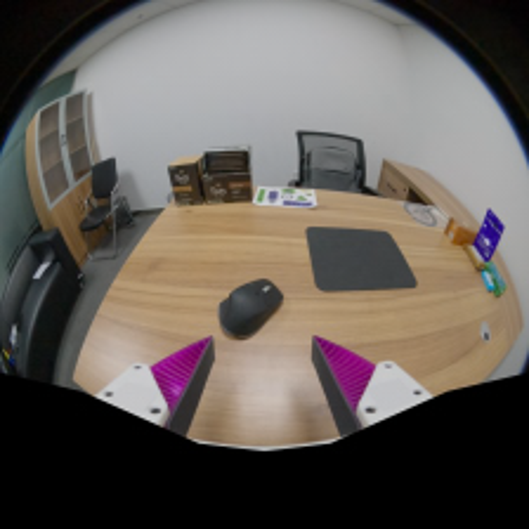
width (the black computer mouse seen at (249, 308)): 0.066 metres
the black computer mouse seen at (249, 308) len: 0.105 metres
